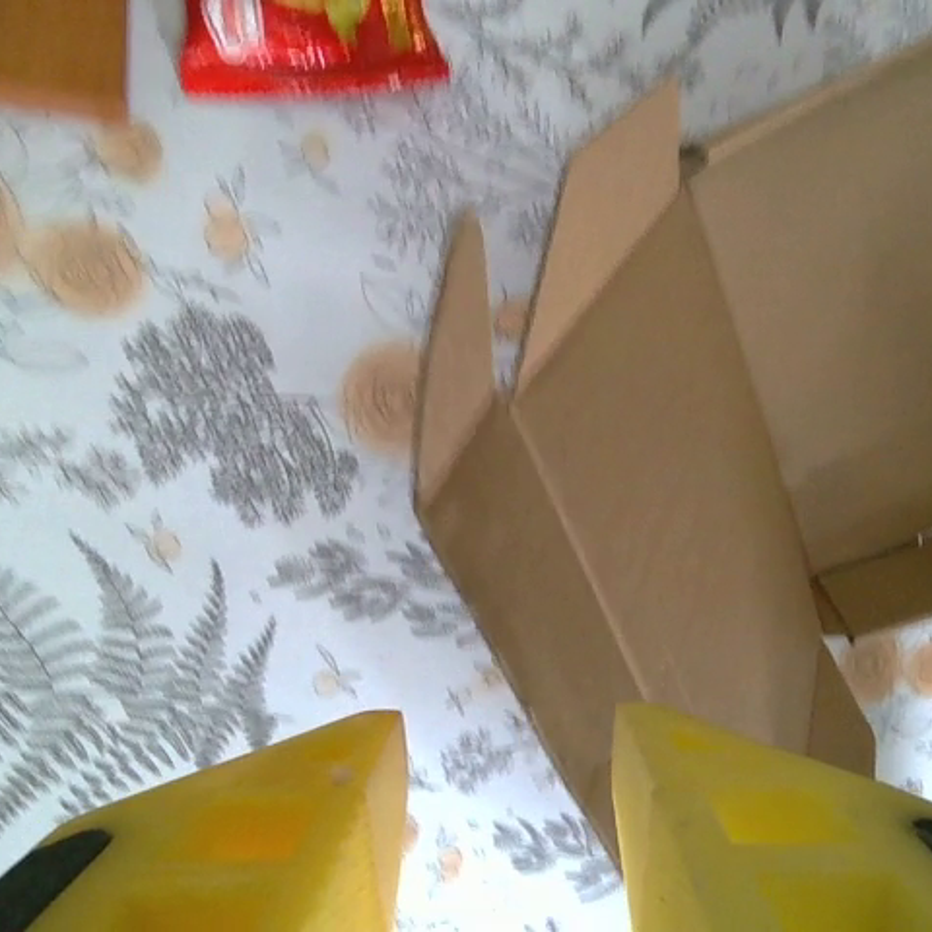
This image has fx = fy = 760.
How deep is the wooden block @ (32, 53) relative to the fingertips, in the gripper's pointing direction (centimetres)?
In the gripper's forward direction, the gap from the tips to the wooden block @ (32, 53) measures 16.9 centimetres.
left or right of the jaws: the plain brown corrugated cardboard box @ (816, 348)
To center on the plain brown corrugated cardboard box @ (816, 348), the arm must translate right.
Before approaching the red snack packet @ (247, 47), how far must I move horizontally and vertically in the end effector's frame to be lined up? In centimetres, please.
To center the red snack packet @ (247, 47) on the tool axis, the gripper moves 8.1 centimetres left and 8.8 centimetres up.
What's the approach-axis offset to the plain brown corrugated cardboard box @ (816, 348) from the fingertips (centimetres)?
The plain brown corrugated cardboard box @ (816, 348) lies ahead of the gripper tips, along the gripper axis, by 22.7 centimetres.
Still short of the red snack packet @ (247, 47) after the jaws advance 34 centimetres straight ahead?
No.
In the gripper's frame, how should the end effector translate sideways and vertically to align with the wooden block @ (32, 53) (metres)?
To center the wooden block @ (32, 53) on the tool axis, the gripper moves 0.133 metres left and 0.085 metres up.
